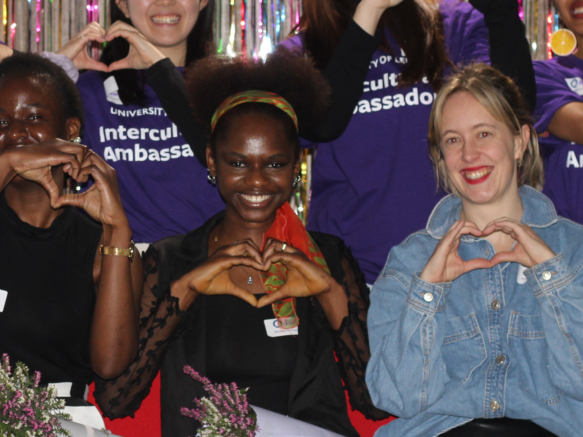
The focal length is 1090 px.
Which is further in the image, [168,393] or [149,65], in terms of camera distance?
[149,65]

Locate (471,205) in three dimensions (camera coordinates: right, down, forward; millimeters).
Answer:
(434, -33, 2685)

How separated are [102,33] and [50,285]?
102 centimetres

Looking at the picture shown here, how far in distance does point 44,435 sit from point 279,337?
67 cm

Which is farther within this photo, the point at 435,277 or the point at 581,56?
the point at 581,56

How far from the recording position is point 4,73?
9.41ft

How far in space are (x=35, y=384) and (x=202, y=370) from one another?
0.47 metres

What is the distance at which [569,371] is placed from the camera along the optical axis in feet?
8.31

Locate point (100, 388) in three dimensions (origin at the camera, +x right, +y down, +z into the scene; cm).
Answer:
(-49, 43, 276)

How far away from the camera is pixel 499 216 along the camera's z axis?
2689mm

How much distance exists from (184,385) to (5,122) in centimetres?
82

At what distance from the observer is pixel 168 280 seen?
2825mm

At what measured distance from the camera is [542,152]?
3517mm

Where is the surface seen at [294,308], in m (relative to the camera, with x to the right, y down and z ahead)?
(0.01, 0.23, 2.81)

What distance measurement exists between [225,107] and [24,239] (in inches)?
24.7

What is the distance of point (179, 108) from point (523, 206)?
3.57 ft

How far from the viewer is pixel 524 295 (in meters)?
2.64

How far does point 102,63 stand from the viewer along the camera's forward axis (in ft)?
11.3

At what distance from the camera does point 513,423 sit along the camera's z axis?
8.48 ft

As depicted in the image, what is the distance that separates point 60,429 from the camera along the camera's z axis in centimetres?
243

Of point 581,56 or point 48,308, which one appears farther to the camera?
point 581,56
